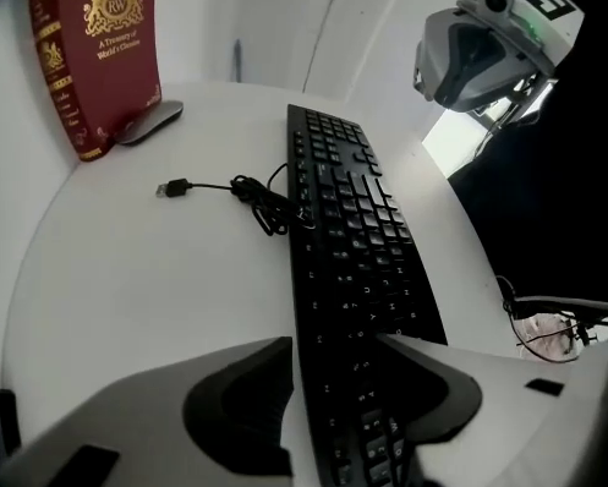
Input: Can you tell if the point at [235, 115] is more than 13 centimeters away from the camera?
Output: Yes
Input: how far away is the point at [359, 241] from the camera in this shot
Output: 16.4 centimeters
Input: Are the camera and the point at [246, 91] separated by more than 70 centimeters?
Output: No
